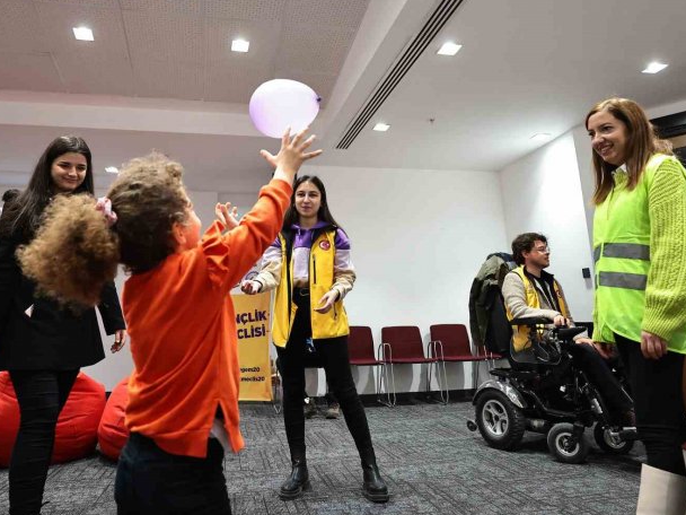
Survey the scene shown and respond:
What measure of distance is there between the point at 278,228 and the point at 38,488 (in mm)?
1227

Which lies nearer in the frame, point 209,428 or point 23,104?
point 209,428

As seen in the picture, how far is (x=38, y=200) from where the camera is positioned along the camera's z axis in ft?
5.00

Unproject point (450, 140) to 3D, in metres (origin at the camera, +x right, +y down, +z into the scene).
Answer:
(1.30, -1.41, 5.41)

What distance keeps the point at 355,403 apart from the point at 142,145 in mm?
4393

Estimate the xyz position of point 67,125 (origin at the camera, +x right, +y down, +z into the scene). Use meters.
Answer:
(-2.88, -1.37, 4.56)

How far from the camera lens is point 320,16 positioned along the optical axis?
3.74m

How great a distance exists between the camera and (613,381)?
2522mm

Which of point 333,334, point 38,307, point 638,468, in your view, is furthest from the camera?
point 638,468

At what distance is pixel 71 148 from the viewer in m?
1.60

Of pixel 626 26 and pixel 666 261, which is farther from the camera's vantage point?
pixel 626 26

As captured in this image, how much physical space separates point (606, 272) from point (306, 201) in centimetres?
130

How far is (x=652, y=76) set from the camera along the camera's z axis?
4119 mm

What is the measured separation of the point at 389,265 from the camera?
6041 millimetres

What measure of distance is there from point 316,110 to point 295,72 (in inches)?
135

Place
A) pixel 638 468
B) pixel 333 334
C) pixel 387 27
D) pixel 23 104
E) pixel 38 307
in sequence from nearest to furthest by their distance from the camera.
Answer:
pixel 38 307 → pixel 333 334 → pixel 638 468 → pixel 387 27 → pixel 23 104

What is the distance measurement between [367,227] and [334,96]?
188 cm

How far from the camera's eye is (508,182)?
6.44 meters

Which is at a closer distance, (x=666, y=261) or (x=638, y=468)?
(x=666, y=261)

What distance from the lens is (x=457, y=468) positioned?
2.49m

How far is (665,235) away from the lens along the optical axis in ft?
3.78

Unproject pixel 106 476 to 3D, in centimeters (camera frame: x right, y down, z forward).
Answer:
(-133, 123, 244)

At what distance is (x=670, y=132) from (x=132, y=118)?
563 cm
